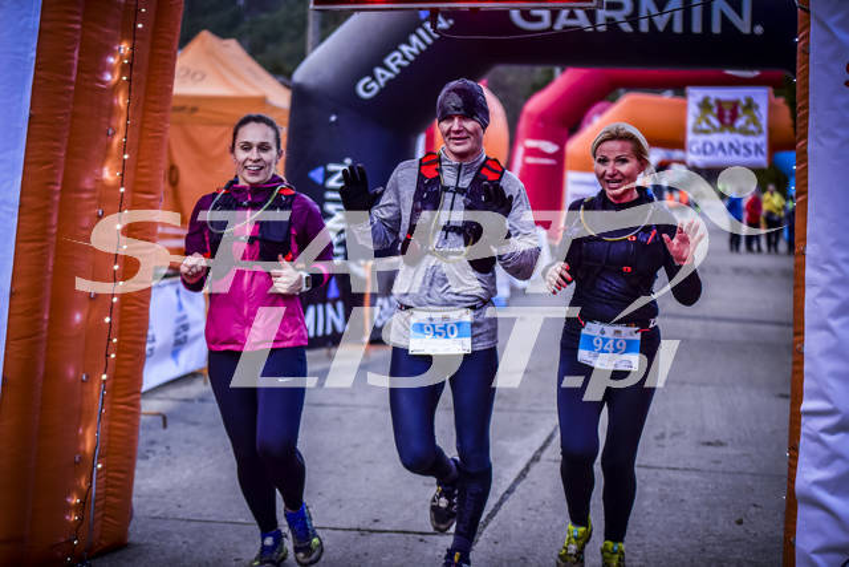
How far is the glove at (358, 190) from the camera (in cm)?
636.0
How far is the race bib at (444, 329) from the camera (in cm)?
640.0
